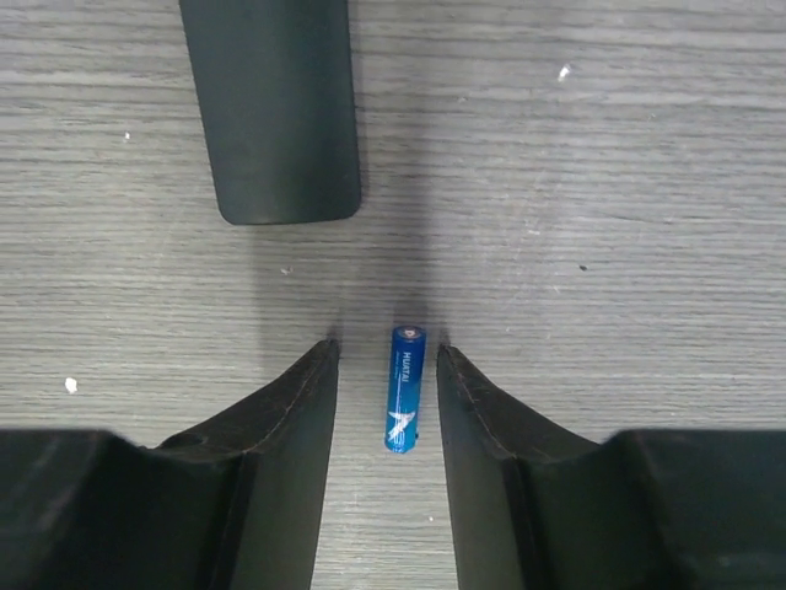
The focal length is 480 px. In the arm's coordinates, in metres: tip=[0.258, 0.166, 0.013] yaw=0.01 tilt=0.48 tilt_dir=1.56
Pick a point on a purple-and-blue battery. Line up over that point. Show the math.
Purple-and-blue battery: at (408, 343)
Spot straight below the gripper: (385, 352)
Offset right in the picture: about 0.007 m
Offset up in the picture: about 0.004 m
Picture right, in the arm's axes = (cos(yaw), sin(yaw)) = (cos(0.01), sin(0.01)) = (1.000, 0.010)
Picture up, in the arm's axes = (-sin(yaw), cos(yaw)) = (-0.010, 1.000)
Move = offset right * picture right + offset up * picture up = 0.007 * (1.000, 0.010) + 0.004 * (-0.010, 1.000) = (0.007, 0.004) m
Target = tip + move = (0.258, 0.166) + (0.007, 0.004) = (0.265, 0.170) m
Length of the move = sqrt(0.007^2 + 0.004^2) = 0.008 m
Lined up to begin with (within 0.02 m)? 0.008 < 0.02, so yes
